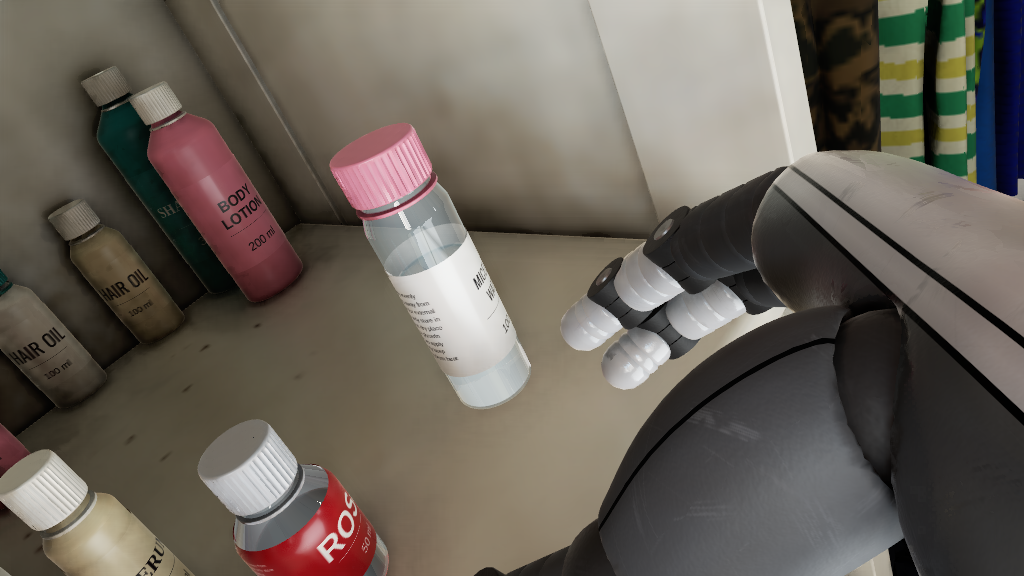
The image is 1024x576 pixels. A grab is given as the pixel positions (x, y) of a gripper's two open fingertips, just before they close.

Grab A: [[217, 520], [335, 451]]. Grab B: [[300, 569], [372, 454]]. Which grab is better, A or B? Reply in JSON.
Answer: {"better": "A", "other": "slips"}

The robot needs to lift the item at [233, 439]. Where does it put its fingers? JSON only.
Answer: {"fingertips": [[220, 553], [334, 456]]}

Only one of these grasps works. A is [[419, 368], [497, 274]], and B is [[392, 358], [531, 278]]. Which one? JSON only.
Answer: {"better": "B", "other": "blocked"}

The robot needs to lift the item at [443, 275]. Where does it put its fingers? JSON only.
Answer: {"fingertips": [[395, 351], [525, 285]]}

